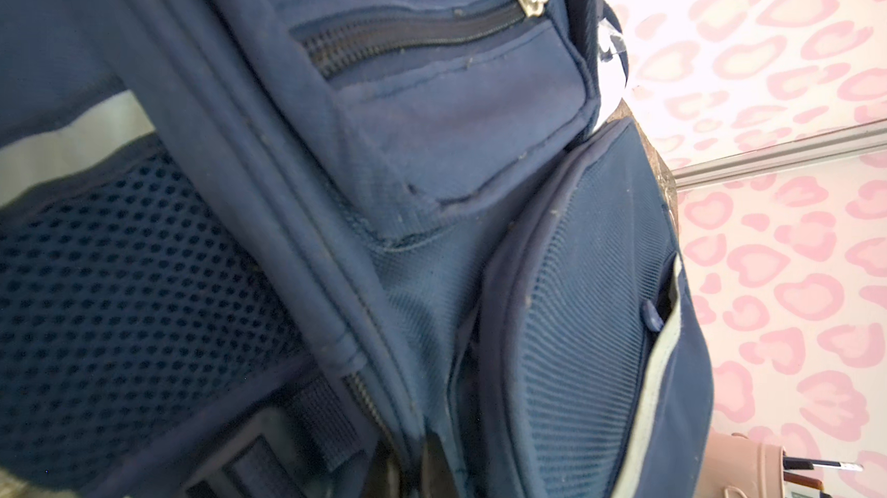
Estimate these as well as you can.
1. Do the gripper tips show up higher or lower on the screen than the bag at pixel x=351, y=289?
lower
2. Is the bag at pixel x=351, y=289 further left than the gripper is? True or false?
true
